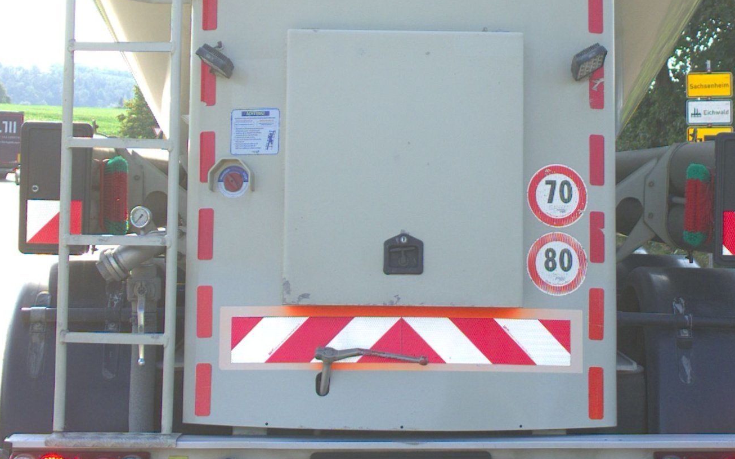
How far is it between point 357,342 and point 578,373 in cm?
68

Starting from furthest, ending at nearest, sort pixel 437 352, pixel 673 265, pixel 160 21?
pixel 673 265, pixel 160 21, pixel 437 352

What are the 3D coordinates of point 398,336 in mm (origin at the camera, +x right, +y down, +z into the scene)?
(95, 322, 5866)

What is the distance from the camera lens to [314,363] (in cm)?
589

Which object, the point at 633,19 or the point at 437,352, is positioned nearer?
the point at 437,352

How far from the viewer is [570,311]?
19.5ft

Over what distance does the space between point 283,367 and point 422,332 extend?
17.2 inches

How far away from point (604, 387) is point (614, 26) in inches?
44.3

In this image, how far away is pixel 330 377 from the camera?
587 centimetres

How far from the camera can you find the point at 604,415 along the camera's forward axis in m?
5.90

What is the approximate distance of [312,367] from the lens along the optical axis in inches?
230

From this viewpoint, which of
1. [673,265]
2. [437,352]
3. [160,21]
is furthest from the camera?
[673,265]

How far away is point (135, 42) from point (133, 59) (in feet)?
1.40

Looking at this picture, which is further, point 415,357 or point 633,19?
point 633,19

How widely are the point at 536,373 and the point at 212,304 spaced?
1.01 meters

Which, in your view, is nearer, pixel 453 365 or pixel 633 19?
pixel 453 365

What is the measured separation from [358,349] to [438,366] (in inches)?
9.8

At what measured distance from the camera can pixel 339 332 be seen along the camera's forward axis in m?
5.85

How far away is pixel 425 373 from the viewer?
5.84 meters

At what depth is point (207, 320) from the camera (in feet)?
19.6

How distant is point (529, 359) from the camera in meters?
5.88

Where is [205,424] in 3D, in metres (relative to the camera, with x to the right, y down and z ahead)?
(-0.50, 0.60, 5.95)

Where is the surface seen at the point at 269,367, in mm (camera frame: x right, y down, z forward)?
(-296, 416, 5852)
